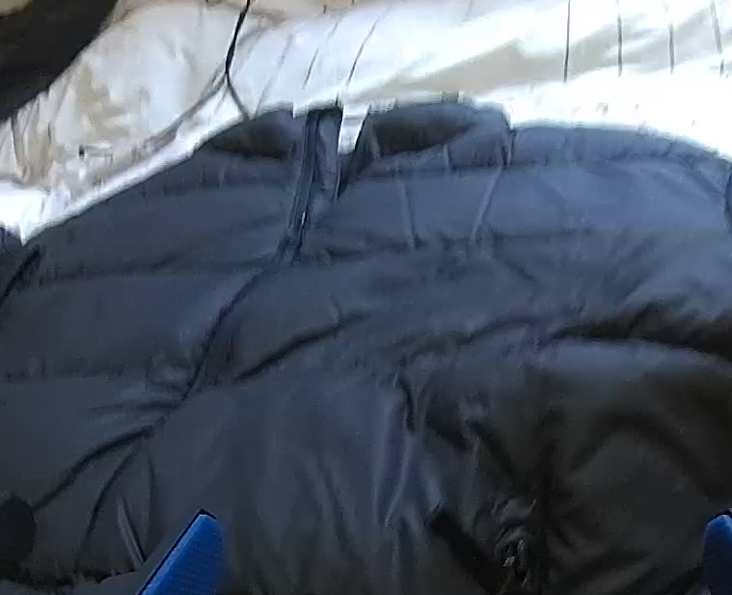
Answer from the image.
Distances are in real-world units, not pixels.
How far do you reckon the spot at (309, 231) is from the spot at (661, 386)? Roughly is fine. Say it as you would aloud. twenty-four centimetres
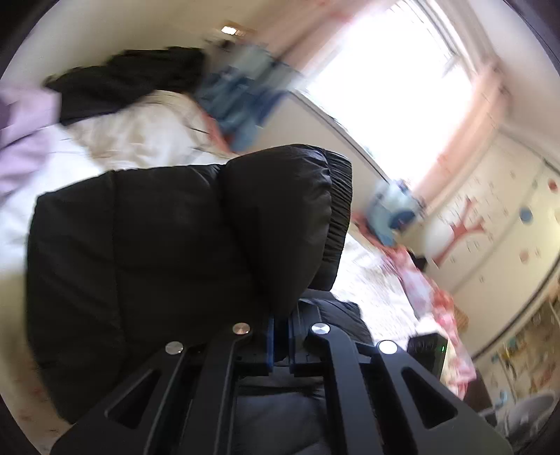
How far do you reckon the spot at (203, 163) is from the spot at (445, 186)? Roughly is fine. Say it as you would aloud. one hundred sixty-seven centimetres
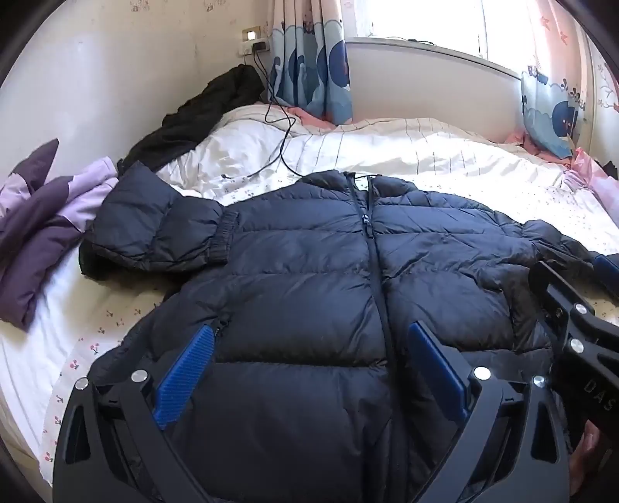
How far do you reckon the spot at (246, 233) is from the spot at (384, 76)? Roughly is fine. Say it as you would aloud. ninety-four centimetres
